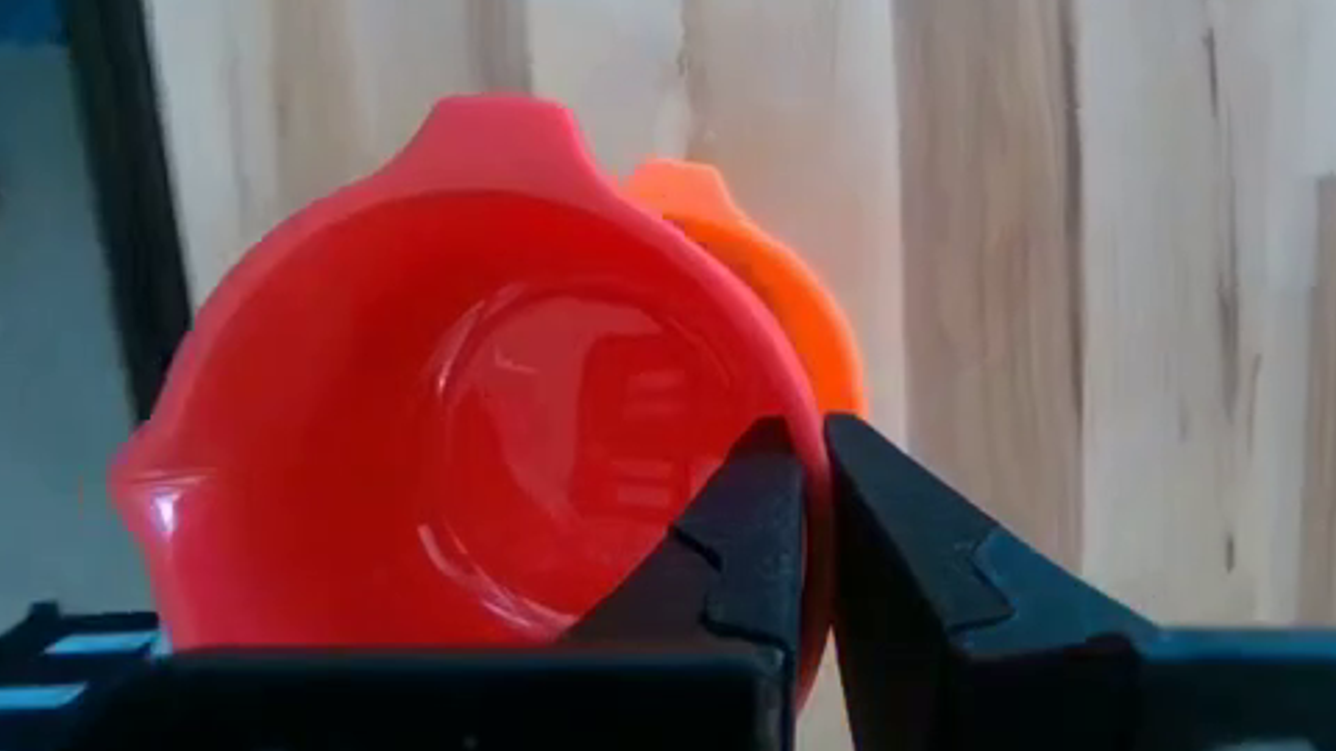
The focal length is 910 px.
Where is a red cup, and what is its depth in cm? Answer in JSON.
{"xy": [480, 368], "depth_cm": 13.5}
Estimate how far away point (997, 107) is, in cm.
21.8
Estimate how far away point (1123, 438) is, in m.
0.229
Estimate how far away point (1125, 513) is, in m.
0.233
